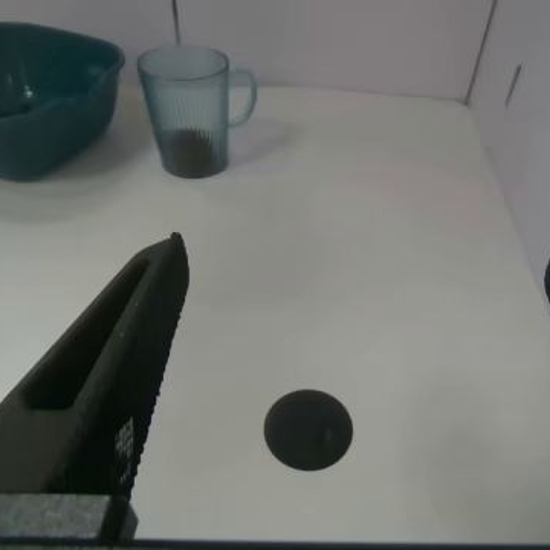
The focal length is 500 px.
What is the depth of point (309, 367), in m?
0.362
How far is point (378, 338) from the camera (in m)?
0.386
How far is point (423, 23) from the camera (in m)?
0.627
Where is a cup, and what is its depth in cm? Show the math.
Position in the image: (194, 109)
Edges: (197, 48), (197, 177)
Apparent size = 177 - 48 = 129 px
Real size ≈ 12.8 cm
Depth = focal length * real size / apparent size = 500 * 12.8 / 129 = 49.6 cm
